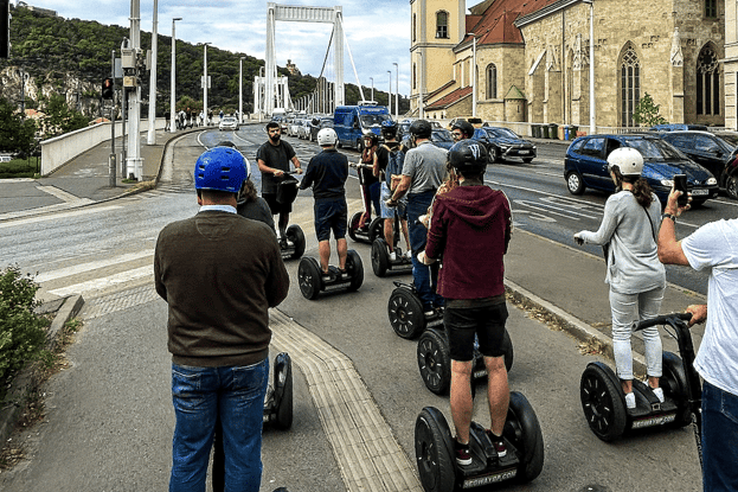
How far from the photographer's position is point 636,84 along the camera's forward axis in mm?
48696

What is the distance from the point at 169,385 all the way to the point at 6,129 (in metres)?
28.9

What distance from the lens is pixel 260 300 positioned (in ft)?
9.64

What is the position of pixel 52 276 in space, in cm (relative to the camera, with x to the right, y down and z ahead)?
(-441, 43, 992)

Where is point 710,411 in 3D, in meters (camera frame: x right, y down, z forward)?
(1.25, 0.61, 2.61)

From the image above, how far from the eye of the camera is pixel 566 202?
18171 mm

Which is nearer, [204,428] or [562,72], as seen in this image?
[204,428]

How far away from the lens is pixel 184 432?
9.33 feet

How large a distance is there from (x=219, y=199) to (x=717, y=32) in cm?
5169

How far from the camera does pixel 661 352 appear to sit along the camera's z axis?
4543 mm

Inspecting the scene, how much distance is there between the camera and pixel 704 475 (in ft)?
8.79

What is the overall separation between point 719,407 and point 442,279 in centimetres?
165

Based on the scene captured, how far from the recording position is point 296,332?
719 cm

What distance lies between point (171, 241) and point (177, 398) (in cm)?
64

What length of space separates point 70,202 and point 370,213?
10776 mm

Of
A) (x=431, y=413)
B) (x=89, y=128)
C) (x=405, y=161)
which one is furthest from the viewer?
(x=89, y=128)

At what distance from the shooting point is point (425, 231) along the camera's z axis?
6.58 m

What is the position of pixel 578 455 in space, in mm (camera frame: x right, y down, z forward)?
(1296, 1296, 4388)

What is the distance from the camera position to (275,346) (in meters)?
6.65

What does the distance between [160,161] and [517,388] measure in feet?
89.1

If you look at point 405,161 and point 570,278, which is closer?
point 405,161

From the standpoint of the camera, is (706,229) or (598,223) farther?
(598,223)

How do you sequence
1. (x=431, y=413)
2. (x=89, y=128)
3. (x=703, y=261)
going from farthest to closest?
1. (x=89, y=128)
2. (x=431, y=413)
3. (x=703, y=261)
